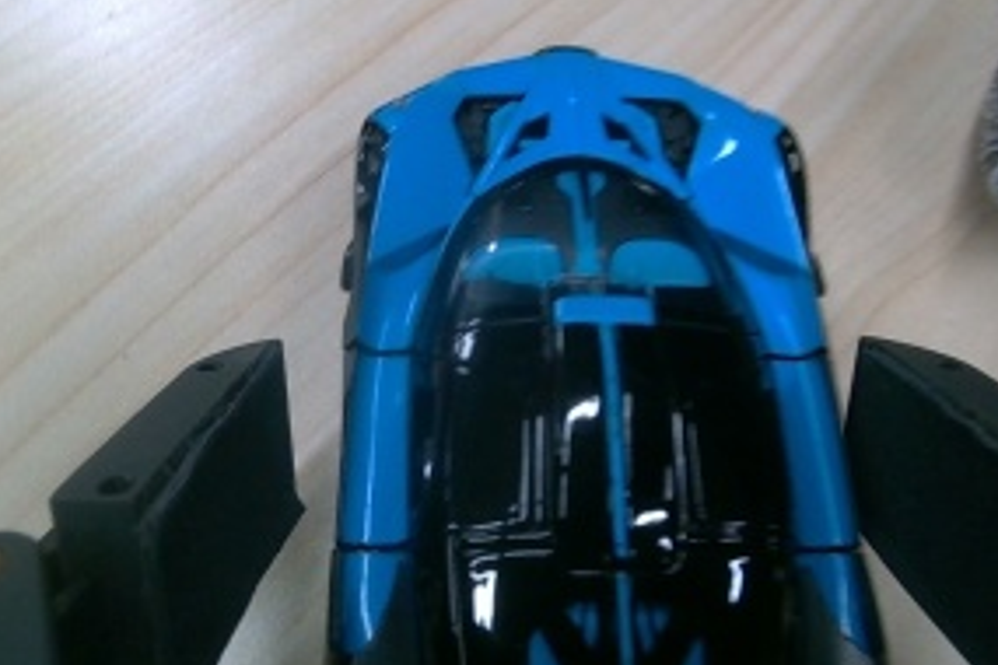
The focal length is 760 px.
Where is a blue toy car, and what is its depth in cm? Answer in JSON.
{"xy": [600, 593], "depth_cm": 6.6}
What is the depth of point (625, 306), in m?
0.09
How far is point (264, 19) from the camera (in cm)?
15.6
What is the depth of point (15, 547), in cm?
6.2
